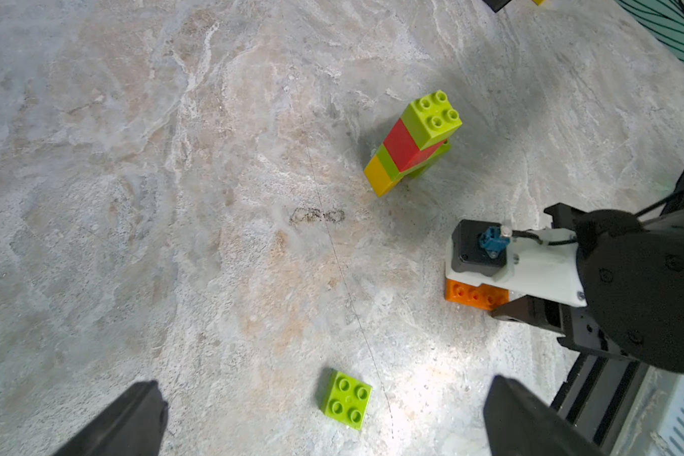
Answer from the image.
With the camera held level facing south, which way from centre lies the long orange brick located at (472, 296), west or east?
west

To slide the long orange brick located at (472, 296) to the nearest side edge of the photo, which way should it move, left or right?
right

